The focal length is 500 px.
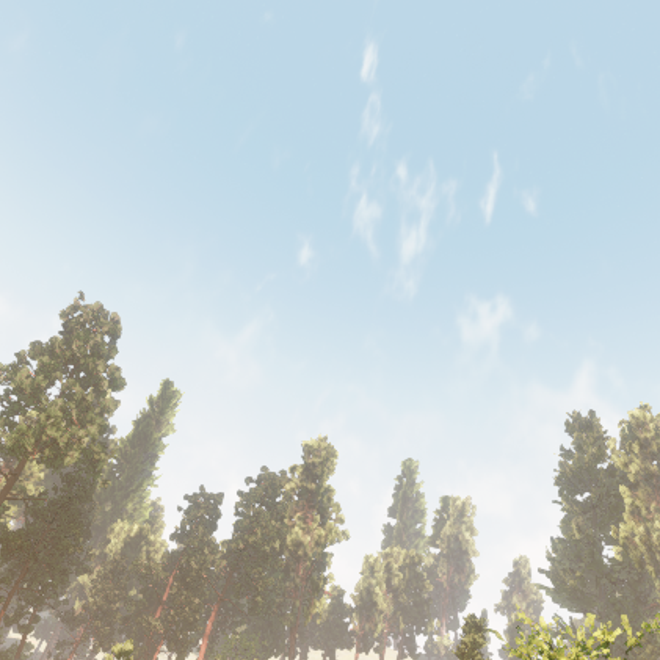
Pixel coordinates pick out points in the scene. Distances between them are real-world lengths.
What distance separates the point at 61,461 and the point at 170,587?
27.9m

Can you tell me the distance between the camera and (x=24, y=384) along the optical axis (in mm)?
63951

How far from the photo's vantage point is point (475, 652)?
173 ft

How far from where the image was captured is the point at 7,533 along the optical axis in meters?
57.7

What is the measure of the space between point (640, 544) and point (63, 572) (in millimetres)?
82406

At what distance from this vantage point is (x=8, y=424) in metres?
62.0

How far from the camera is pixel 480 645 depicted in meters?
53.9

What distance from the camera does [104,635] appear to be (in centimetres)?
6595

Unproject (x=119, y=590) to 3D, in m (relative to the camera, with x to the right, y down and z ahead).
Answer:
(-32.31, 40.50, 71.39)

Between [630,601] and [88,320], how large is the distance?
9161 cm

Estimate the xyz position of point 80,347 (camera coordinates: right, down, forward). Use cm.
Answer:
(-3517, 326, 7026)

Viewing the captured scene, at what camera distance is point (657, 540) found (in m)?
74.2

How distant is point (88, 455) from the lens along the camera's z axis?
6561 cm

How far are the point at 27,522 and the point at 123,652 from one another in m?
24.9

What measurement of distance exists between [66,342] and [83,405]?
10242mm

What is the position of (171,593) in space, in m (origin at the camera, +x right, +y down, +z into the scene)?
(-24.02, 40.42, 70.48)

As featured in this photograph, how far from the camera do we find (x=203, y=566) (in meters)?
73.3

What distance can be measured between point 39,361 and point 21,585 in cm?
3129
